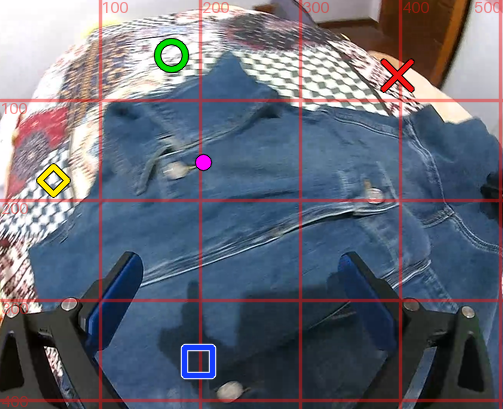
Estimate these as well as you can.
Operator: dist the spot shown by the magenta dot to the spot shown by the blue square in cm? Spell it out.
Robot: Eighteen centimetres.
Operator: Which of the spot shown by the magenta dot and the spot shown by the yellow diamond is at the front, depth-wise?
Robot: The spot shown by the magenta dot.
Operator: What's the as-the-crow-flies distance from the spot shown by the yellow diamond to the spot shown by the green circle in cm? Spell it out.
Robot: Twenty-seven centimetres.
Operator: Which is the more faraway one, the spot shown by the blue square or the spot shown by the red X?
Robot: The spot shown by the red X.
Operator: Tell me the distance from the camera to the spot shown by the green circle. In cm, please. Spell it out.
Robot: Thirty-one centimetres.
